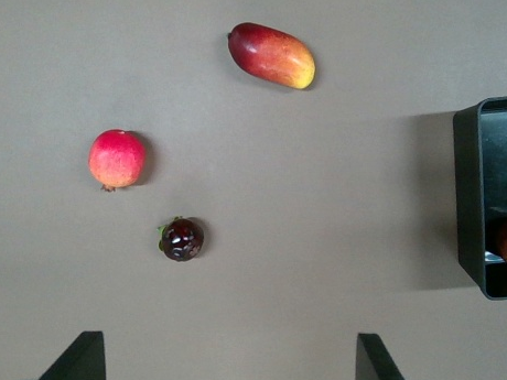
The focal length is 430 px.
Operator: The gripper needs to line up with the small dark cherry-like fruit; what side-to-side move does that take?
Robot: 0.095 m left
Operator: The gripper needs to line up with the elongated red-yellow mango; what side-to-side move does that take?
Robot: 0.022 m right
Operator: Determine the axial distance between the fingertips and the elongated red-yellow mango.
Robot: ~0.393 m
